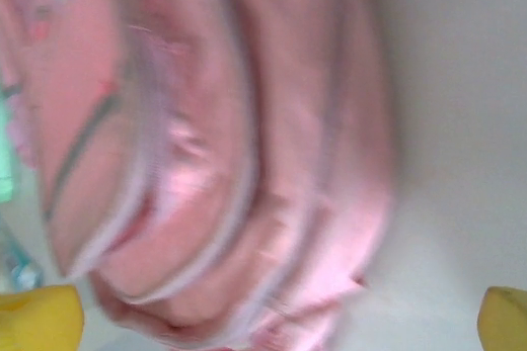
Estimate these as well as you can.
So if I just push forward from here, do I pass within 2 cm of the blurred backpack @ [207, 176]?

no

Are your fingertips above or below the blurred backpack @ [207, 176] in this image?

below

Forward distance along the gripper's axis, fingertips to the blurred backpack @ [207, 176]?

10.2 cm

